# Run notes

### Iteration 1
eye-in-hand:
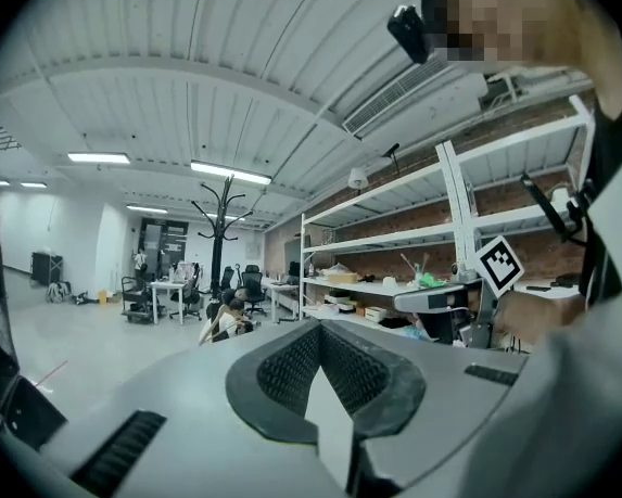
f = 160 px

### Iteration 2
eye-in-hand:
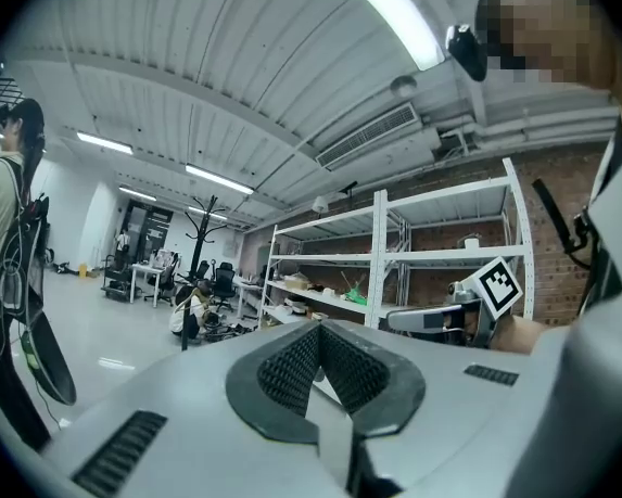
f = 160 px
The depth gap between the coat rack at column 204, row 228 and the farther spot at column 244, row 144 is 0.86 m.
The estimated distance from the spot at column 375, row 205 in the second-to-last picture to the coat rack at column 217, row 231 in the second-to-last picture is 1.53 m.
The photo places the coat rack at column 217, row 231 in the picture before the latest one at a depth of 0.88 m.
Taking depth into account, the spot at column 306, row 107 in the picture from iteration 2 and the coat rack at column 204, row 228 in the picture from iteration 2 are 1.60 m apart.
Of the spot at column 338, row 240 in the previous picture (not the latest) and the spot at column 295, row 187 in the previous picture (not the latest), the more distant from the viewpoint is the spot at column 295, row 187 in the previous picture (not the latest).
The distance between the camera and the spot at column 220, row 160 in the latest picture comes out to 2.47 m.
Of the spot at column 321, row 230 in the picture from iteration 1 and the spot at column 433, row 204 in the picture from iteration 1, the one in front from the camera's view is the spot at column 433, row 204 in the picture from iteration 1.
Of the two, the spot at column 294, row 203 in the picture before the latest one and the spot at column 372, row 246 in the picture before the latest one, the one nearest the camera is the spot at column 372, row 246 in the picture before the latest one.
